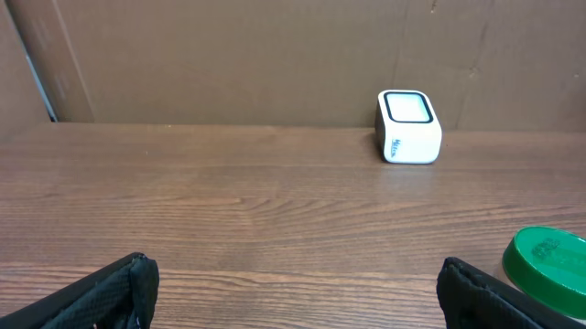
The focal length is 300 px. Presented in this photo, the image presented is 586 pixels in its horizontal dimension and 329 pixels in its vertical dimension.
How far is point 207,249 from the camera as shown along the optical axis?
12.93 inches

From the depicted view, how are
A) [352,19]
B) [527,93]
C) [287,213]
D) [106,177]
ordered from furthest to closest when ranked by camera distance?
1. [527,93]
2. [352,19]
3. [106,177]
4. [287,213]

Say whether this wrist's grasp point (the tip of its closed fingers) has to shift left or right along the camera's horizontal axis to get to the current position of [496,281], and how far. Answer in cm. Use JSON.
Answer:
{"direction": "right", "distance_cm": 5.3}

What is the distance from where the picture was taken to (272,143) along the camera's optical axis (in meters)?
0.562

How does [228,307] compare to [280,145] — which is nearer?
[228,307]

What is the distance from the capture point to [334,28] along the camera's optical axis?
1.794 feet

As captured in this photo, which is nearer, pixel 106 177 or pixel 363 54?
pixel 106 177

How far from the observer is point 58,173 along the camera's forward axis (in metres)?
0.464

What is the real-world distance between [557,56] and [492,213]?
381 mm

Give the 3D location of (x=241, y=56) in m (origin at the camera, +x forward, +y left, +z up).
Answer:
(0.587, 0.104, 0.216)

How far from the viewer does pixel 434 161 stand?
1.646 ft

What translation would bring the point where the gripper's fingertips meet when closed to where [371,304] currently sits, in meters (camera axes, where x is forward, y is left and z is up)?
(0.176, -0.072, -0.095)

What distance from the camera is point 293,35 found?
0.559 metres

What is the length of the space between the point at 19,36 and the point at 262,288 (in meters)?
0.737

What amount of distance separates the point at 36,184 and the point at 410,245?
0.530 meters

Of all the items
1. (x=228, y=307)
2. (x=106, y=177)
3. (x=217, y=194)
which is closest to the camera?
(x=228, y=307)

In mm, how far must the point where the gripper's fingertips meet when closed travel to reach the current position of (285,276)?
218

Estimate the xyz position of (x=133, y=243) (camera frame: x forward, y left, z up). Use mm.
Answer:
(335, 182, -89)

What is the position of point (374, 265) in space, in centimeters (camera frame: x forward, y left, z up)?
(31.2, -8.5, -10.5)

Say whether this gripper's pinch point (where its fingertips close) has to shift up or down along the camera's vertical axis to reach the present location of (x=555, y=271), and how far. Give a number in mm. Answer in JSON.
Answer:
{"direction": "down", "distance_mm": 40}

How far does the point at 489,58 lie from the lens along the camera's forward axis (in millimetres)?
551

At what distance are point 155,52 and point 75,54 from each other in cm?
17.9

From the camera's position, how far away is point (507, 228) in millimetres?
362

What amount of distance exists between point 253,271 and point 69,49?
0.635m

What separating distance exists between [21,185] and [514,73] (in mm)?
858

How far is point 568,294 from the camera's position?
19.1 cm
